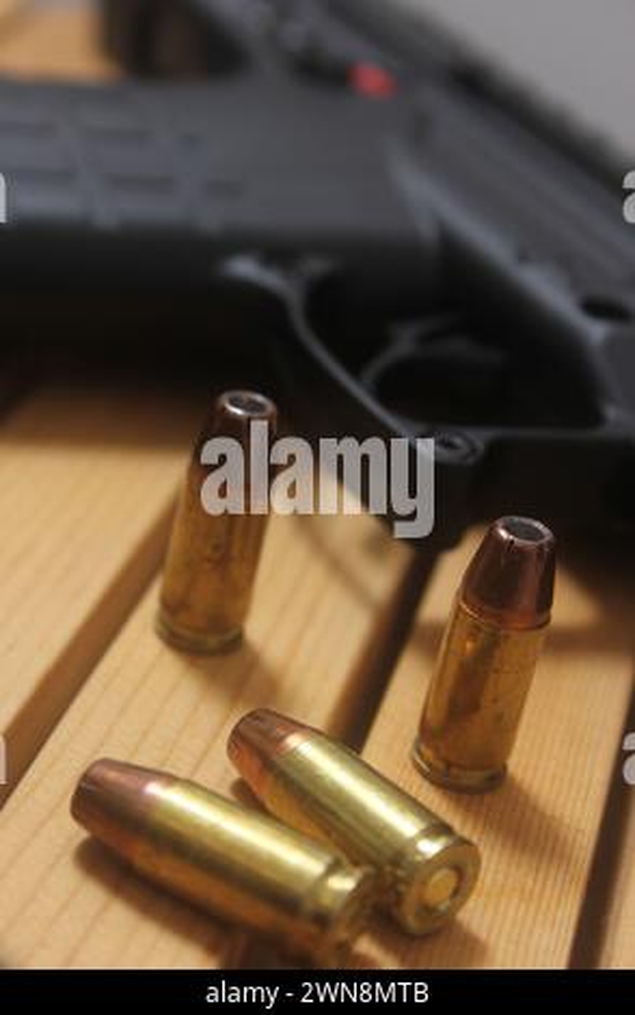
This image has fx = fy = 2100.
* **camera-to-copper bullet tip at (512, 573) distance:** 7.9 in
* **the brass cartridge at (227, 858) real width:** 0.4 in
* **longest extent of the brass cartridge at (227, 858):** 1.1 in
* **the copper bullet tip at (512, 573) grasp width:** 0.3 in
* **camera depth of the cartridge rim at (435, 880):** 7.5 in
